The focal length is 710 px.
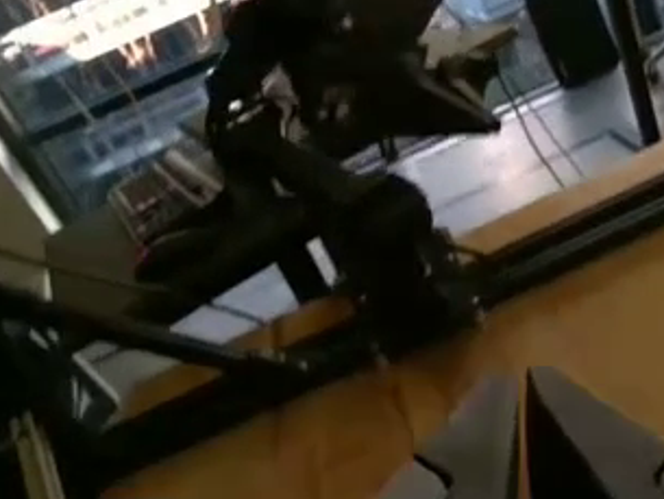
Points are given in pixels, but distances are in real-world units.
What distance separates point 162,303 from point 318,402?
331 mm

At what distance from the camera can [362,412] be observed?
2.128 feet

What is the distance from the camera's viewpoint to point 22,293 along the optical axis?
26.44 inches

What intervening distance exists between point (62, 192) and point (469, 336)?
11.251 ft

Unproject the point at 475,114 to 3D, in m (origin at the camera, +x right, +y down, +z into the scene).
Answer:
(0.099, -0.092, 0.476)

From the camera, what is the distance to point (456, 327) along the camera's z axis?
2.257 ft

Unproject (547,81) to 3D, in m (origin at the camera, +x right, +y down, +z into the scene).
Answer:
(1.114, -0.869, 3.542)

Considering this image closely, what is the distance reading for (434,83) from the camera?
19.64 inches

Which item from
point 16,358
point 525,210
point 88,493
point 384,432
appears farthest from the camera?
point 525,210

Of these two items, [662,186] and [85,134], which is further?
[85,134]

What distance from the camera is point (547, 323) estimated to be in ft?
2.083

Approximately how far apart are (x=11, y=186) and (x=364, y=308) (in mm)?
3056

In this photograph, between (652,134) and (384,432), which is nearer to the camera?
(384,432)

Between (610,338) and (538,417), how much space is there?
532 mm

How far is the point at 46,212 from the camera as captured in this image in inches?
142.27

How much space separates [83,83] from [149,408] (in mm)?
3102

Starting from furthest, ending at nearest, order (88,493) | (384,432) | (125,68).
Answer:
(125,68)
(88,493)
(384,432)

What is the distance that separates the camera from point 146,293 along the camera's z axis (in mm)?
955

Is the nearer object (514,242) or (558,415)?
(558,415)

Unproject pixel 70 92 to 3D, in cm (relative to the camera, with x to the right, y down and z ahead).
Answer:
(-119.8, -73.4, 361.3)

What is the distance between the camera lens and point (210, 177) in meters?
1.206

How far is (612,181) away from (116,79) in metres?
3.194

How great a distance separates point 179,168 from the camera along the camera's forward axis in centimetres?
133.6
